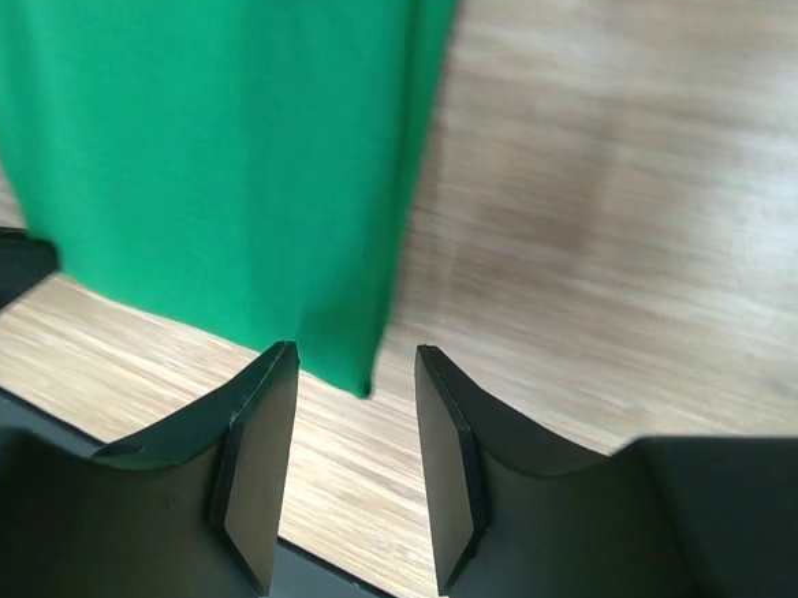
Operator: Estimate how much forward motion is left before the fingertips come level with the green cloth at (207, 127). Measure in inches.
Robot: Around 2.4 inches forward.
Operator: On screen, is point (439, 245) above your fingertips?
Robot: Yes.
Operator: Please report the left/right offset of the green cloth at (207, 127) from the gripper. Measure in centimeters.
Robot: Approximately 4.5 centimeters to the left.
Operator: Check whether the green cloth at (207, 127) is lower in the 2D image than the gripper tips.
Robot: No.
